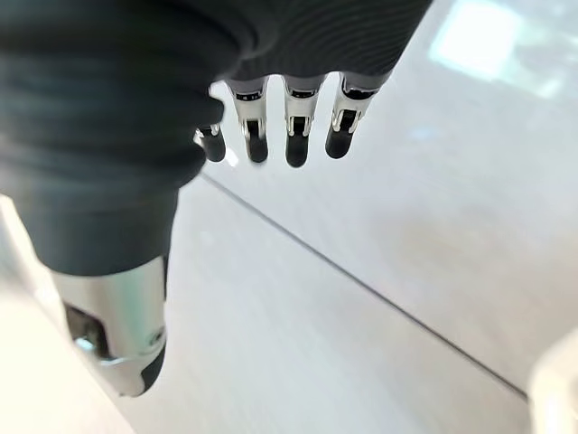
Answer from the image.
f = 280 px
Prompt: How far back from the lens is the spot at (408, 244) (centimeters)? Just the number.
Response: 44.0

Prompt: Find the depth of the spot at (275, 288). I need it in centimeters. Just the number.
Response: 56.4

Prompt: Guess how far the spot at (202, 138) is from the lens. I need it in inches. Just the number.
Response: 6.2

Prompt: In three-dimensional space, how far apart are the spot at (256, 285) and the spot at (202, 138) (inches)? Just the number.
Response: 18.2

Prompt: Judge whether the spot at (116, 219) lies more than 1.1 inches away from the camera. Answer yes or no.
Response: Yes

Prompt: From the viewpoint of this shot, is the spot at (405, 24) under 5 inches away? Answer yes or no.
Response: Yes

